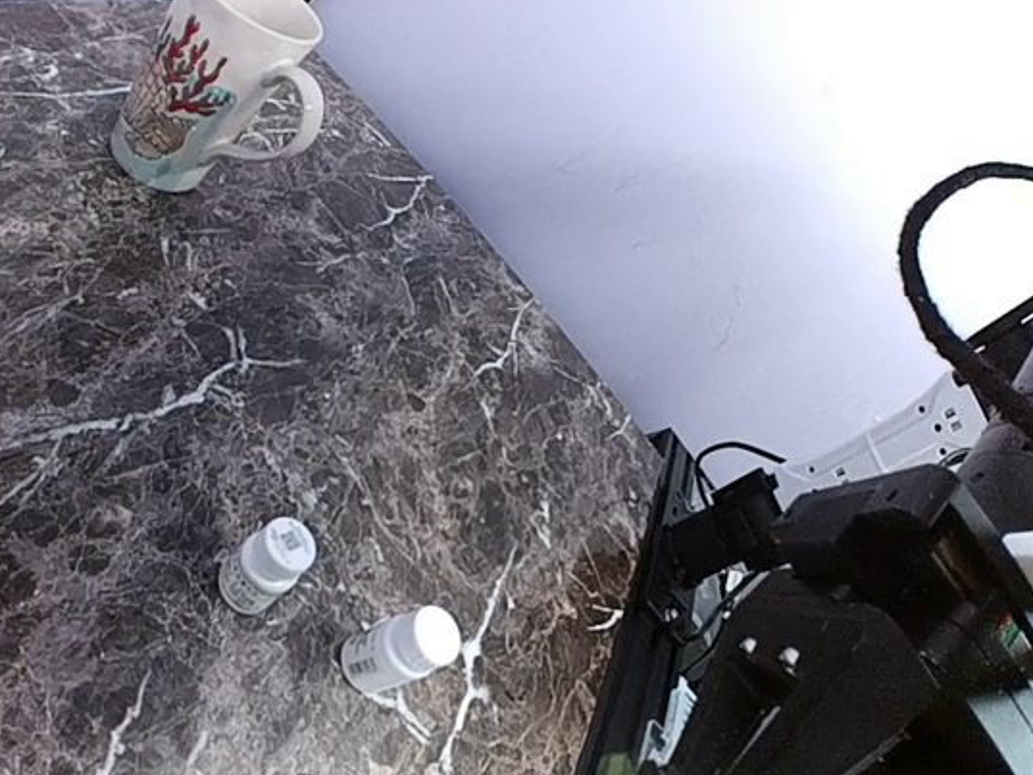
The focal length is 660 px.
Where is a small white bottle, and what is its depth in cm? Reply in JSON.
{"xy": [397, 652], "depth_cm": 29.3}
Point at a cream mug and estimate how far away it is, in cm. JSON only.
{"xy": [229, 45], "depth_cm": 29.6}
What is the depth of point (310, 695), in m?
0.297
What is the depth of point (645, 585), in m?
0.560
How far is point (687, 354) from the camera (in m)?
0.747
